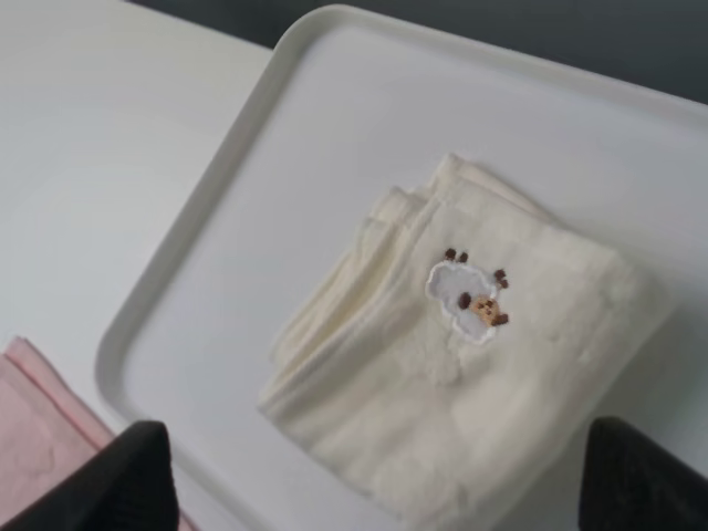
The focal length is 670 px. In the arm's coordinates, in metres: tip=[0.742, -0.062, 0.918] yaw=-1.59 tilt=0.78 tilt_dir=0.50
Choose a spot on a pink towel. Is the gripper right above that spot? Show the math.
Pink towel: pixel (28, 433)
Where the gripper would land: (529, 442)
Offset right in the picture ~ -0.294 m
Offset up in the picture ~ 0.009 m
Picture right, in the arm's axes = (cos(yaw), sin(yaw)) = (cos(-1.59), sin(-1.59)) = (-0.019, -1.000)
Picture up, in the arm's axes = (-sin(yaw), cos(yaw)) = (1.000, -0.019)
Move = offset right * picture right + offset up * picture up = -0.294 * (-0.019, -1.000) + 0.009 * (1.000, -0.019) = (0.015, 0.294) m
New position = tip + move = (0.742, -0.062) + (0.015, 0.294) = (0.757, 0.232) m
Distance to move = sqrt(0.015**2 + 0.294**2) = 0.294 m
Lined up (within 0.02 m)? 0.294 >= 0.02, so no
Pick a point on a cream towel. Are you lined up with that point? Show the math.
Cream towel: pixel (476, 377)
Where the gripper would land: (529, 442)
Offset right in the picture ~ -0.020 m
Offset up in the picture ~ 0.026 m
Picture right, in the arm's axes = (cos(yaw), sin(yaw)) = (cos(-1.59), sin(-1.59)) = (-0.019, -1.000)
Picture up, in the arm's axes = (-sin(yaw), cos(yaw)) = (1.000, -0.019)
Move = offset right * picture right + offset up * picture up = -0.020 * (-0.019, -1.000) + 0.026 * (1.000, -0.019) = (0.026, 0.020) m
New position = tip + move = (0.742, -0.062) + (0.026, 0.020) = (0.768, -0.042) m
Distance to move = sqrt(0.026**2 + 0.020**2) = 0.033 m
Lined up (within 0.02 m)? 0.033 >= 0.02, so no
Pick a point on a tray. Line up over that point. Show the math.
Tray: pixel (333, 100)
Where the gripper would land: (529, 442)
Offset right in the picture ~ -0.104 m
Offset up in the picture ~ 0.189 m
Picture right, in the arm's axes = (cos(yaw), sin(yaw)) = (cos(-1.59), sin(-1.59)) = (-0.019, -1.000)
Picture up, in the arm's axes = (-sin(yaw), cos(yaw)) = (1.000, -0.019)
Move = offset right * picture right + offset up * picture up = -0.104 * (-0.019, -1.000) + 0.189 * (1.000, -0.019) = (0.191, 0.100) m
New position = tip + move = (0.742, -0.062) + (0.191, 0.100) = (0.933, 0.038) m
Distance to move = sqrt(0.191**2 + 0.100**2) = 0.216 m
Lined up already (within 0.02 m)? 0.216 >= 0.02, so no
